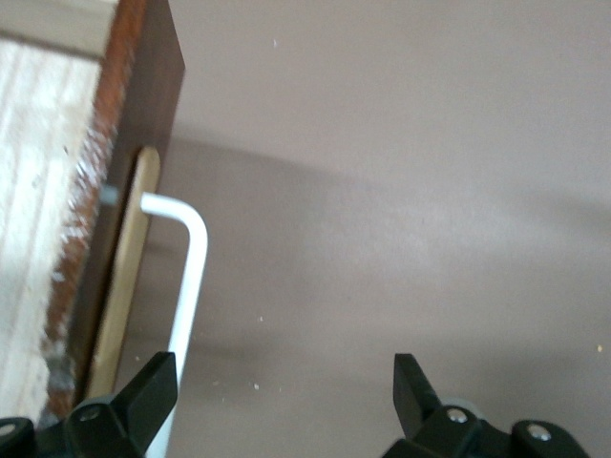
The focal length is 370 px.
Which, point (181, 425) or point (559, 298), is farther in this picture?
point (559, 298)

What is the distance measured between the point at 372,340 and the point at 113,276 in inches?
9.01

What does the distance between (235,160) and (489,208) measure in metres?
0.231

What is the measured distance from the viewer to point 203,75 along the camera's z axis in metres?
0.314

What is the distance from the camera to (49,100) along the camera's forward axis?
182 millimetres

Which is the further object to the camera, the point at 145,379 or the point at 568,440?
the point at 145,379

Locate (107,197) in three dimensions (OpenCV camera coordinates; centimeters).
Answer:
(-6.9, -1.2, 12.7)

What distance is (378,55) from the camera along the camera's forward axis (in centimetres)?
33.4

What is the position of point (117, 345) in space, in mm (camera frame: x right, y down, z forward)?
(-82, 48, 157)

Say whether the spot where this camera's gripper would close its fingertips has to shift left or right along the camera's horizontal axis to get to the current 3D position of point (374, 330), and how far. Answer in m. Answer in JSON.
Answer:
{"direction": "right", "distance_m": 0.067}

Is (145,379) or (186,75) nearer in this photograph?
(145,379)

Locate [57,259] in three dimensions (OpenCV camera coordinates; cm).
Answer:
(-8.1, 0.8, 11.8)

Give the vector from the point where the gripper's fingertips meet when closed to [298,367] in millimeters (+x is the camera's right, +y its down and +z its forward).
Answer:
(2, 49, 142)

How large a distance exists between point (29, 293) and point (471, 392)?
13.08 inches

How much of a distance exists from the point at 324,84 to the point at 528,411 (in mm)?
344

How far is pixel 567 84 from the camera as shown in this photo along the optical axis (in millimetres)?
356

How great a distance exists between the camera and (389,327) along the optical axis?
1.042 feet

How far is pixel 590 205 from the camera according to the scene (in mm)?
350

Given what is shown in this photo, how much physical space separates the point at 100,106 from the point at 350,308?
244mm

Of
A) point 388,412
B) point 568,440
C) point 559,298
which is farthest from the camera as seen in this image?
point 559,298

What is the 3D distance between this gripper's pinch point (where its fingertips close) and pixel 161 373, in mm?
52

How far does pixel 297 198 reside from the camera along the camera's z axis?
316mm

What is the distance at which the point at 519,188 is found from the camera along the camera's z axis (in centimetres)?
34.2

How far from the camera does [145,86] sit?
0.478ft

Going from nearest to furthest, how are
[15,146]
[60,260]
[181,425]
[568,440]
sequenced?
[568,440], [60,260], [15,146], [181,425]

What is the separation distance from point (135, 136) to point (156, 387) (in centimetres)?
9.5

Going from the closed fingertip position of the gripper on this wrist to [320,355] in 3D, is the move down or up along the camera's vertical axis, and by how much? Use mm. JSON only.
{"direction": "down", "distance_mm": 40}
